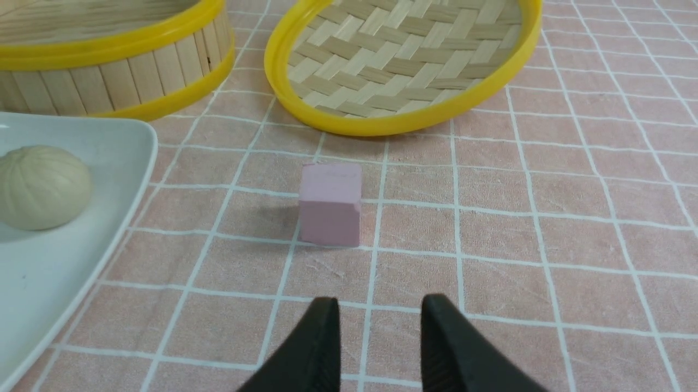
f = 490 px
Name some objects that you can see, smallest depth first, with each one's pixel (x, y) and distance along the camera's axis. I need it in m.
- white tray: [44, 276], 0.264 m
- pink block: [330, 195], 0.269 m
- beige round bun: [42, 187], 0.269 m
- yellow bamboo steamer basket: [143, 60], 0.352 m
- yellow bamboo steamer basket: [358, 68], 0.417 m

